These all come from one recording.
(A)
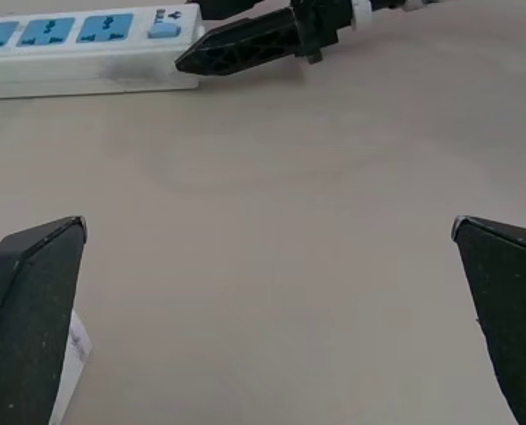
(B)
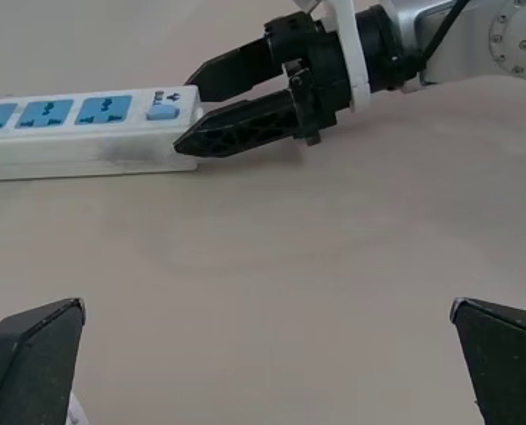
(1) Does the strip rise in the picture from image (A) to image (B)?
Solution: no
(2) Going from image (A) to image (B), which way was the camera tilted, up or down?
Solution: up
